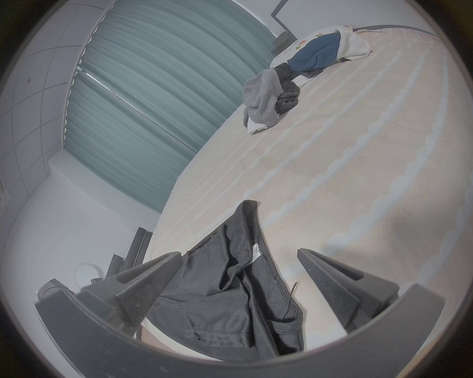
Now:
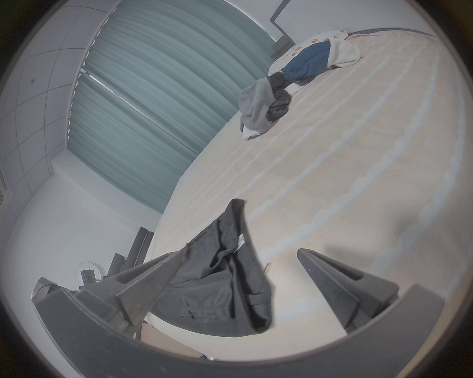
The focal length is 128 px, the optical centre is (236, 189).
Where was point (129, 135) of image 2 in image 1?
[126, 133]
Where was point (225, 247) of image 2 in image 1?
[235, 260]
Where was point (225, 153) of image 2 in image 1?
[227, 150]
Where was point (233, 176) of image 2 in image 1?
[239, 174]
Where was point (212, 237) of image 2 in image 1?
[218, 246]
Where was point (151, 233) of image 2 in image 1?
[150, 233]
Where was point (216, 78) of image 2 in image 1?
[215, 74]
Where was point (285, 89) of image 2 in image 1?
[293, 81]
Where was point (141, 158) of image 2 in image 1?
[139, 157]
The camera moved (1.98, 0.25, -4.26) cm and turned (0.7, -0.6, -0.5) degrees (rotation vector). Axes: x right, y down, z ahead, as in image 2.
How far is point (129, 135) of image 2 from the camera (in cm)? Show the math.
Same point in image 1: (126, 133)
Lens distortion: too large to triangulate
Estimated depth ≈ 140.7 cm
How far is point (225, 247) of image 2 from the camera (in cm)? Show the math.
Same point in image 1: (235, 260)
Lens distortion: too large to triangulate
Estimated depth ≈ 21.8 cm
